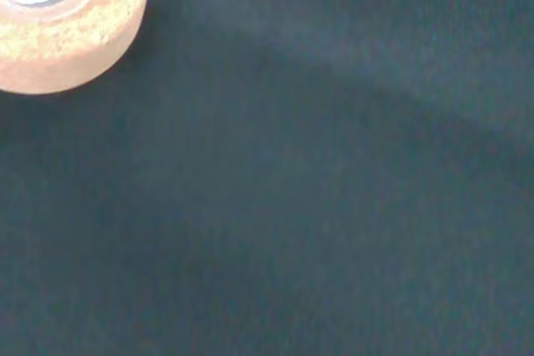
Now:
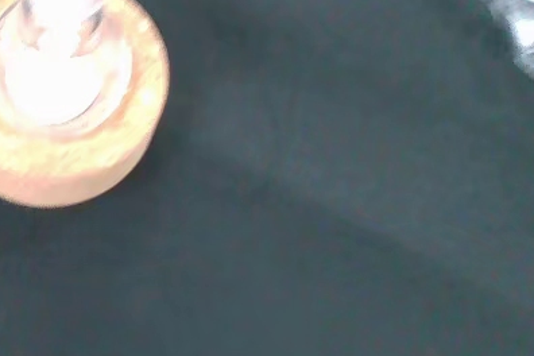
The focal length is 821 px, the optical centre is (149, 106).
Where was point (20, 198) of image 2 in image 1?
[17, 88]
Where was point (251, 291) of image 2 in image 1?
[261, 159]
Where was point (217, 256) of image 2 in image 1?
[223, 128]
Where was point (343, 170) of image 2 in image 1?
[344, 29]
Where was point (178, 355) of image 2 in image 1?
[193, 227]
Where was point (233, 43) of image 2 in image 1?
out of view
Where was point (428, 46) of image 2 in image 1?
out of view
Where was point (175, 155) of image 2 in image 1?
[171, 31]
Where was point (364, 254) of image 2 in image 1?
[373, 110]
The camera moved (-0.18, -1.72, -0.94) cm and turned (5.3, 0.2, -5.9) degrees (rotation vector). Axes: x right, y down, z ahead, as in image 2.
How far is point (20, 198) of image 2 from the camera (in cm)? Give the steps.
Same point in image 1: (17, 88)
Lens distortion: small
Corrected for the turn = (17, 88) rotated by (-5.3, -0.2, 5.9) degrees = (13, 150)
Shift in y = 150 - 198 = -48 px
Pixels from centre = 150 - 106 = 44 px
Depth = (focal length * move down - pixels from centre * move ahead) / shift = (821 * (-1.72) - 44 * (-0.94)) / (-48) = (-1412.12 - (-41.36)) / (-48) = -1370.76 / (-48) = 28.6 cm
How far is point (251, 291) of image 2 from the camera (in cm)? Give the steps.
Same point in image 1: (261, 159)
Lens distortion: small
Corrected for the turn = (261, 159) rotated by (-5.3, -0.2, 5.9) degrees = (249, 247)
Shift in y = 247 - 291 = -44 px
Pixels from centre = 247 - 106 = 141 px
Depth = (focal length * move down - pixels from centre * move ahead) / shift = (821 * (-1.72) - 141 * (-0.94)) / (-44) = (-1412.12 - (-132.54)) / (-44) = -1279.58 / (-44) = 29.1 cm
